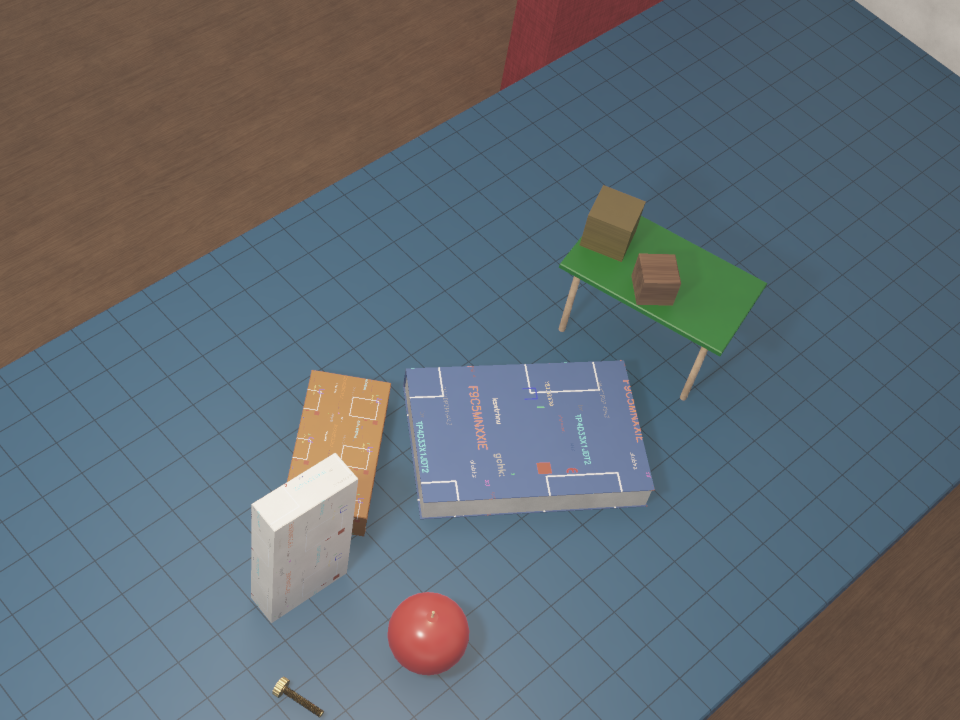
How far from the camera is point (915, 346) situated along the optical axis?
1695 millimetres

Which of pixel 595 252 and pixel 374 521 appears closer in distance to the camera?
pixel 374 521

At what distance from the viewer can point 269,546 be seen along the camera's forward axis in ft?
4.16

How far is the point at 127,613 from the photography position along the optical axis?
4.491ft

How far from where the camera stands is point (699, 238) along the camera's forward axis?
1.75 metres

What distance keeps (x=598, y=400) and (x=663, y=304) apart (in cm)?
12.5

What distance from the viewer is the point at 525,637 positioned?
4.623 ft

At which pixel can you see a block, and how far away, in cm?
(656, 279), 149.7 cm

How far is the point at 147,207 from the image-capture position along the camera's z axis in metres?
2.52

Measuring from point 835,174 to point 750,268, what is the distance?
21.7 cm

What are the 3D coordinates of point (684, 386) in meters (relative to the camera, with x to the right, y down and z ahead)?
(0.227, 0.029, 1.589)

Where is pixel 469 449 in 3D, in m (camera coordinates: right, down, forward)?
(-0.011, 0.093, 1.487)

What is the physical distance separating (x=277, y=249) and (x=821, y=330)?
0.65 meters

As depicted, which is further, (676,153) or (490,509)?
(676,153)

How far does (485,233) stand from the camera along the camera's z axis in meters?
1.71

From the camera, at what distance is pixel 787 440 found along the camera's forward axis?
159.0 centimetres

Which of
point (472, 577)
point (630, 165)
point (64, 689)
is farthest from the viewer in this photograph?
point (630, 165)

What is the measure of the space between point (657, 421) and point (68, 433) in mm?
629
